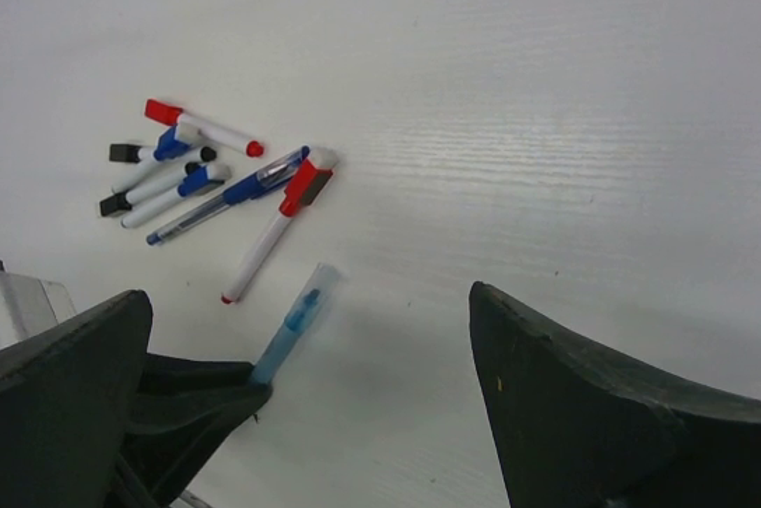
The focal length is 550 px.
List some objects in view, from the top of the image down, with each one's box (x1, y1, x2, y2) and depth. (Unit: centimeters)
1. red whiteboard marker: [145, 99, 264, 158]; 35.2 cm
2. blue translucent pen: [147, 146, 309, 245]; 29.9 cm
3. red whiteboard marker: [221, 148, 339, 304]; 27.5 cm

